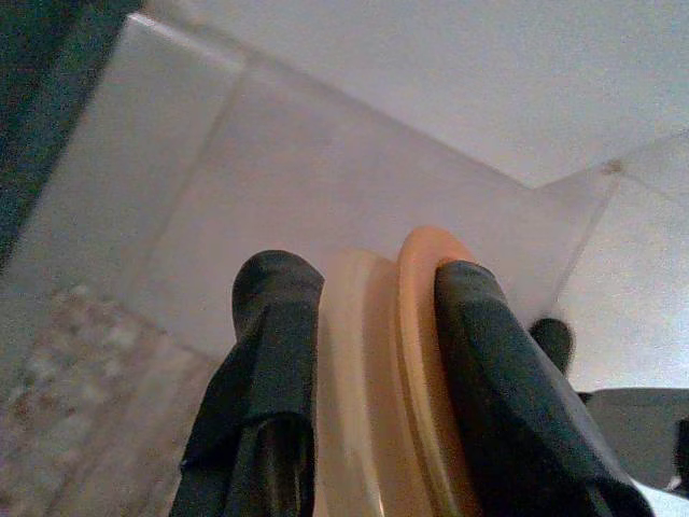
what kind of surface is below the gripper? A light tiled floor, with a mottled brownish patch at the lower left.
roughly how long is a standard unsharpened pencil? About 19 cm, or 7.5 inches.
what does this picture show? A blurry view down a dark two-fingered gripper holding a pale, orange-rimmed object above a tiled floor next to a white wall.
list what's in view Two dark gripper fingers, a pale rounded object with an orange rim between them, floor tiles, a patterned mat or rug, a white wall and some dark items at the right edge.
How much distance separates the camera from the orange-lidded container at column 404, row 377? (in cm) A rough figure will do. 7 centimetres
